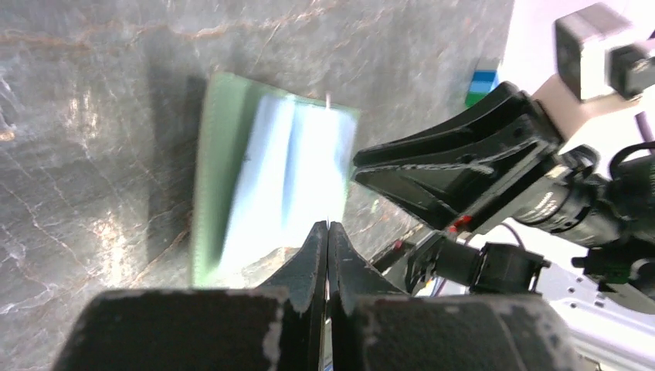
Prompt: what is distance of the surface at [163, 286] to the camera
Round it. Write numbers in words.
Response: Seventeen centimetres.

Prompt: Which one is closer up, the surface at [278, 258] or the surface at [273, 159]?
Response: The surface at [273, 159].

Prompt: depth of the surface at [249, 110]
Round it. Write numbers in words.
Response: Seventeen centimetres.

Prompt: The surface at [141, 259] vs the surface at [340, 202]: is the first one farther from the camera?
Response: No.

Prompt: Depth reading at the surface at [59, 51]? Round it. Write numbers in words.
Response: Twelve centimetres.

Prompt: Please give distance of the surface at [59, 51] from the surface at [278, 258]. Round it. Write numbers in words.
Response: Seventeen centimetres.

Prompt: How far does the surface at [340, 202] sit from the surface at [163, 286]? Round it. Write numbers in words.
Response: Fifteen centimetres.

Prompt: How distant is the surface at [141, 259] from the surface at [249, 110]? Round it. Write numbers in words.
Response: Nine centimetres.

